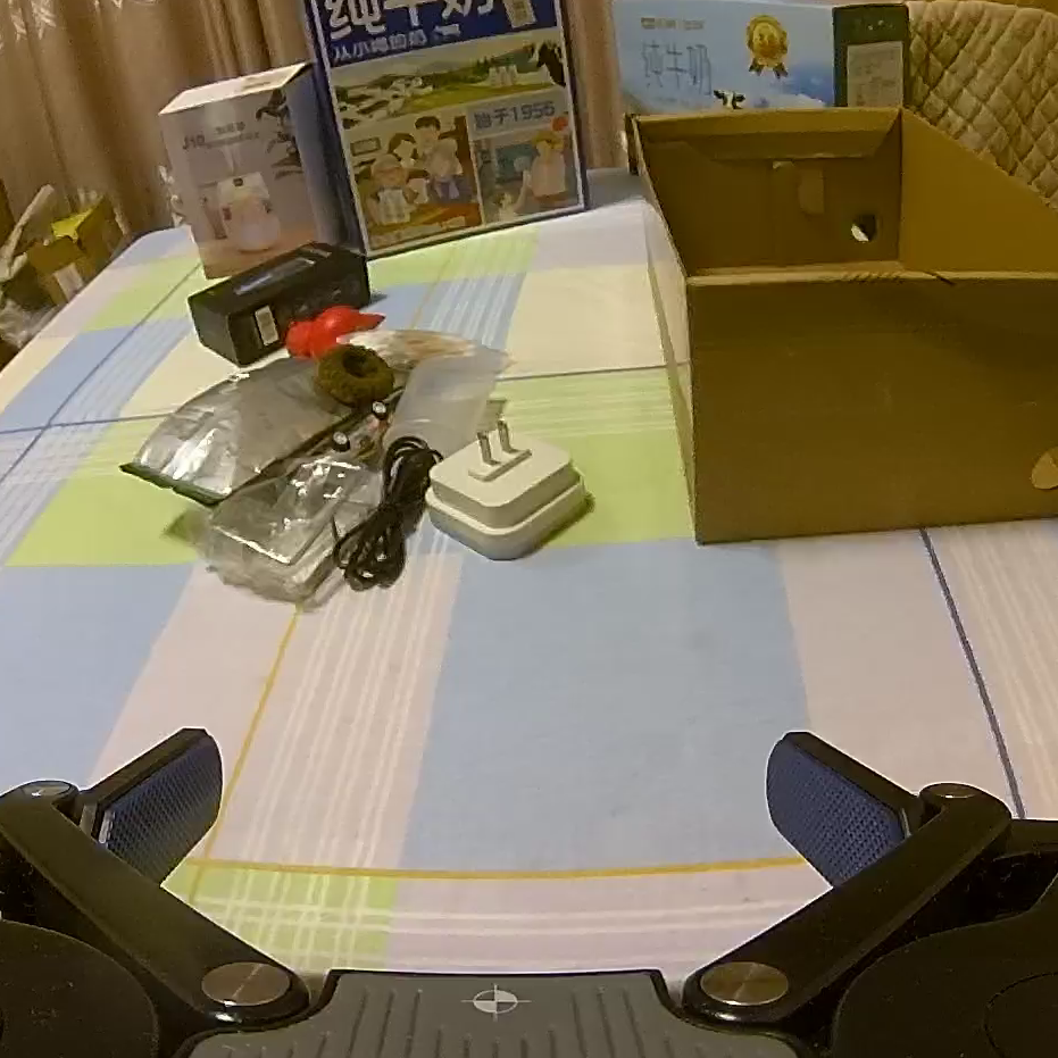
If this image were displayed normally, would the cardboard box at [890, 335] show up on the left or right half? right
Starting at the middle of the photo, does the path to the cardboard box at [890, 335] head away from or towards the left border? away from
